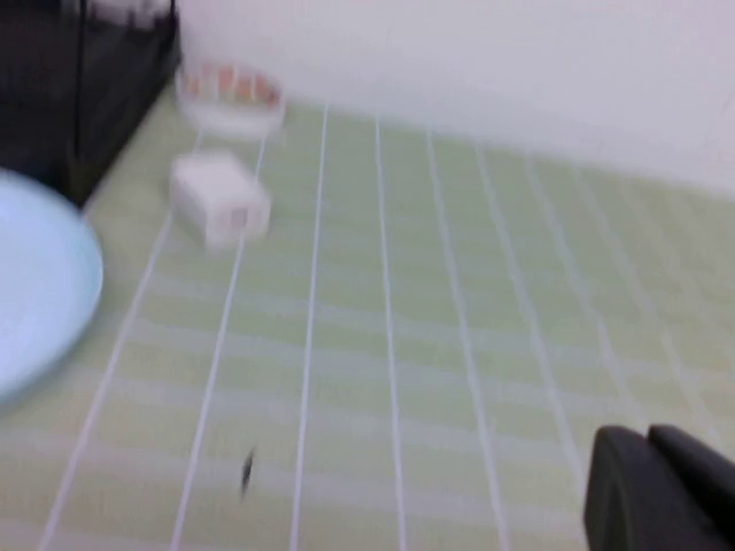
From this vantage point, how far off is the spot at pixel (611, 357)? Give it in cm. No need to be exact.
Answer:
~46 cm
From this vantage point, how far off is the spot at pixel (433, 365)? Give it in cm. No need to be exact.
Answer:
~41 cm
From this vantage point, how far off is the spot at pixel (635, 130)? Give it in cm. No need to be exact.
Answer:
~71 cm
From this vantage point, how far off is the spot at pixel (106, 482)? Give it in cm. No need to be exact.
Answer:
~30 cm
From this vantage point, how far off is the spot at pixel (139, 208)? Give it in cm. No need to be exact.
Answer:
~46 cm
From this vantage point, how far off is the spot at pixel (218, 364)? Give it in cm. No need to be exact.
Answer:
~37 cm
